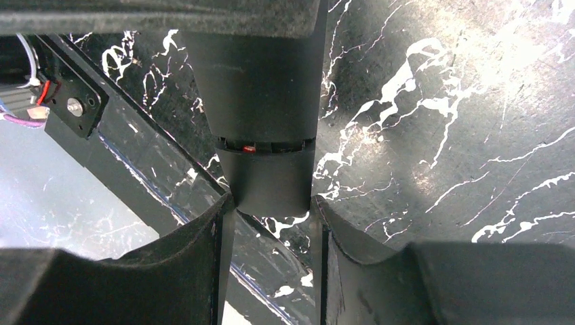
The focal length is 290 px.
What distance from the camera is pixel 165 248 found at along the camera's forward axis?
7.8cm

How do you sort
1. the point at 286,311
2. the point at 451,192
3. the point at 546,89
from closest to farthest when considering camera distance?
the point at 546,89 < the point at 451,192 < the point at 286,311

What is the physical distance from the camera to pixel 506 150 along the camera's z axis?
7.80 inches

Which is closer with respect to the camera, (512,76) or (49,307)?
(49,307)

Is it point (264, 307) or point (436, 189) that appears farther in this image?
point (264, 307)

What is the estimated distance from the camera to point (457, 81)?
0.627 ft

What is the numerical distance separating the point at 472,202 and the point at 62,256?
24.9cm

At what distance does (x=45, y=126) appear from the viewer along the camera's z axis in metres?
0.350

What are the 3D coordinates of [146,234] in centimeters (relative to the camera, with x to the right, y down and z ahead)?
(-17.6, 8.6, 36.5)

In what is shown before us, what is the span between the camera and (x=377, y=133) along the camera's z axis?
222mm

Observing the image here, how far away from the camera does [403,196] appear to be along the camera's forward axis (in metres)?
0.236

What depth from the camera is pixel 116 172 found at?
1.111 feet

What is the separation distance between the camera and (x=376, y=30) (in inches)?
7.67

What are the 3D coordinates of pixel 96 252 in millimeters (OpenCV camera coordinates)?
(-280, 127, 425)

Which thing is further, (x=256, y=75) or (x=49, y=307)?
(x=256, y=75)

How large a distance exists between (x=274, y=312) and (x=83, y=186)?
0.939 ft

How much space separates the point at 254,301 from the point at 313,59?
1.091 feet

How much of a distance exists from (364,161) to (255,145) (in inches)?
5.68

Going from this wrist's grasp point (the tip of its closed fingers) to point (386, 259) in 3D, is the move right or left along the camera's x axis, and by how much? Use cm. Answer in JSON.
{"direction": "right", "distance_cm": 2.2}

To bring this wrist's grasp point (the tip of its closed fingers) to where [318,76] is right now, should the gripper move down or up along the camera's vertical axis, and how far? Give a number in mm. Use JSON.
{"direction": "up", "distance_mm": 45}

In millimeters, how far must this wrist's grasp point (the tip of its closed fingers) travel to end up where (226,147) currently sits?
44

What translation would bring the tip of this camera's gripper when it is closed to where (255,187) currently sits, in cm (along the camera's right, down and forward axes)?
(-0.6, -0.8, -2.0)

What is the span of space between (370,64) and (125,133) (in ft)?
0.843

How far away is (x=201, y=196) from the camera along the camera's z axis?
1.020 feet

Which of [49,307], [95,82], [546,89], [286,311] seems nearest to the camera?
[49,307]

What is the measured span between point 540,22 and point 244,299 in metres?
0.366

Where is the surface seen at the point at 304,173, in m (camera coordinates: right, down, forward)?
(0.007, 0.004, 0.127)
